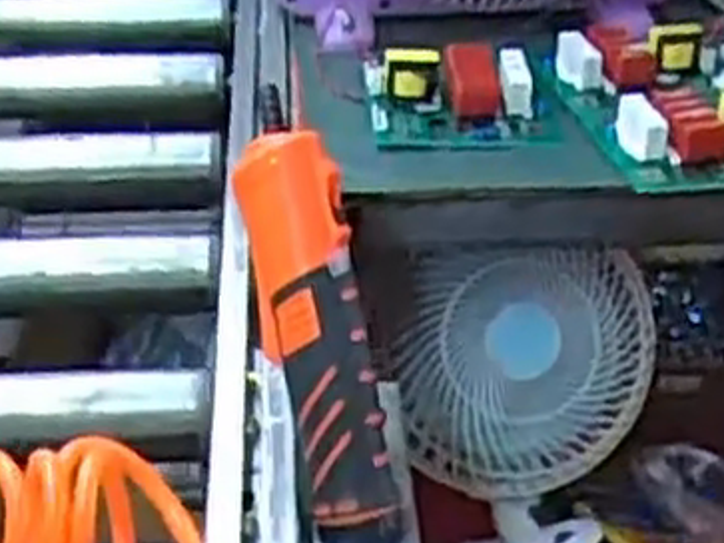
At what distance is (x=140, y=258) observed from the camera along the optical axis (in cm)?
86.1

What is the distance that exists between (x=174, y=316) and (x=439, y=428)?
220 millimetres

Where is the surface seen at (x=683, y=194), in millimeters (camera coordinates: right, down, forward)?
(191, -46, 855)

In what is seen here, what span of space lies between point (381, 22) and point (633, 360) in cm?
29.8

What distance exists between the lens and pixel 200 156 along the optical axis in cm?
97.5

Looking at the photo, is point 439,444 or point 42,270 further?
point 439,444

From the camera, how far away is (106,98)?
109.4 cm

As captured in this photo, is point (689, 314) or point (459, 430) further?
point (689, 314)

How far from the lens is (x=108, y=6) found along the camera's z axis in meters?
1.182

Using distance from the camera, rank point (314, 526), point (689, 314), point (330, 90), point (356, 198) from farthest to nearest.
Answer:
point (689, 314), point (330, 90), point (356, 198), point (314, 526)

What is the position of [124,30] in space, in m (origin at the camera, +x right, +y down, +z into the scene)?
(-0.193, -0.196, 1.166)

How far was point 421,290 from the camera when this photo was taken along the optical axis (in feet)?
3.137

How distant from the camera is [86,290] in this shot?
2.823 ft

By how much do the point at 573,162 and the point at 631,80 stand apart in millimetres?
115

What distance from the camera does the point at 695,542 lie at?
1095 millimetres

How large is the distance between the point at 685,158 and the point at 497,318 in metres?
0.179

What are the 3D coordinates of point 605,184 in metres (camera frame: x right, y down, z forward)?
(0.143, -0.051, 0.846)

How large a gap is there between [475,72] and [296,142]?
0.867 ft

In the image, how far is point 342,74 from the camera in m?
0.953

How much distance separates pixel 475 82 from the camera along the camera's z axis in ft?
2.891

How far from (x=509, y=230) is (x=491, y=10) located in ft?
0.707

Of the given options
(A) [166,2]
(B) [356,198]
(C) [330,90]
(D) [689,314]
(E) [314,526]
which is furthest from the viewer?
(D) [689,314]

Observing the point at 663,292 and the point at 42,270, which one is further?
the point at 663,292
